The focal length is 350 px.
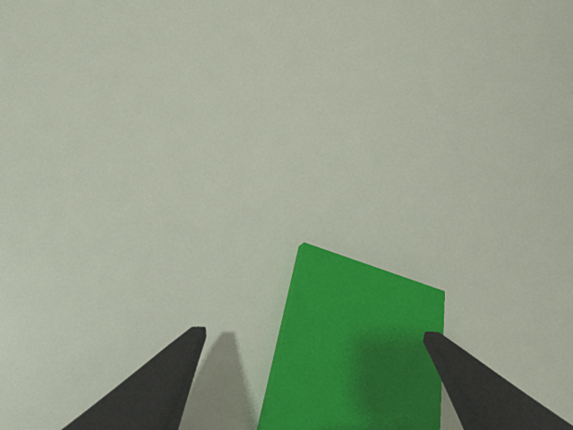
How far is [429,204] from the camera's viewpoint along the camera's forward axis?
203 mm

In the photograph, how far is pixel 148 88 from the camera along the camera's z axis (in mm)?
170

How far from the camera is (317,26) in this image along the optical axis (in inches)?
8.83

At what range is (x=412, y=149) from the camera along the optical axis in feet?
0.70

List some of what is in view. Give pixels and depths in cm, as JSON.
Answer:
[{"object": "tile", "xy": [354, 349], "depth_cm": 15.1}]

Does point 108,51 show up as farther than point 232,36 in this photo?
No

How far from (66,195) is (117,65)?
70 mm

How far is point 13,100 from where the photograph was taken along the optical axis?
0.15 m

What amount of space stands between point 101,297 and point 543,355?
8.70 inches

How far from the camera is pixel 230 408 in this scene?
0.441 ft

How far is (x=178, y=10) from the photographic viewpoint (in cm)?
19.3

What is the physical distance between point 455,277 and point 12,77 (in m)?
0.23

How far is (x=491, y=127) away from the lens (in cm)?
24.6

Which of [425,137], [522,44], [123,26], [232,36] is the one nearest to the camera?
[123,26]

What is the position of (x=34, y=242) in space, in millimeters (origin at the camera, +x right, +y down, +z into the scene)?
(-94, 10, 133)

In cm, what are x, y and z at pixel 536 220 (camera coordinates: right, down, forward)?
(16.1, 0.4, 22.7)

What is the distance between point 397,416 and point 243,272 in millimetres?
88

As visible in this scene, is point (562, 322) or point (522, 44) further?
point (522, 44)
